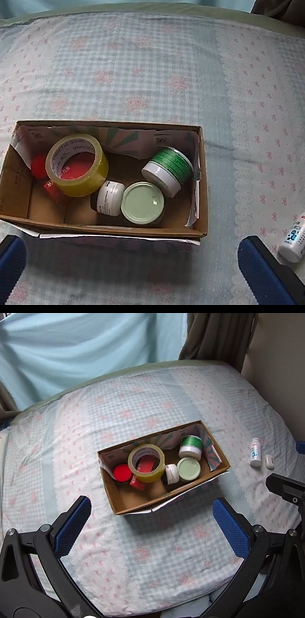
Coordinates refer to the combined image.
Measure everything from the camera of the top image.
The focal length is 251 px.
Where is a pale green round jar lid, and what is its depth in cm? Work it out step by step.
Location: (142, 205)
Edge pixels: (120, 203), (164, 203)
Size in the image = 164 − 120 = 44 px
True size ≈ 6.8 cm
Depth = focal length × true size / size in the image = 251 × 6.8 / 44 = 38.8 cm
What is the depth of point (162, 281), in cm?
37.3
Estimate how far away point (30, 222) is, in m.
0.329
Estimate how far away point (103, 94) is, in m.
0.525
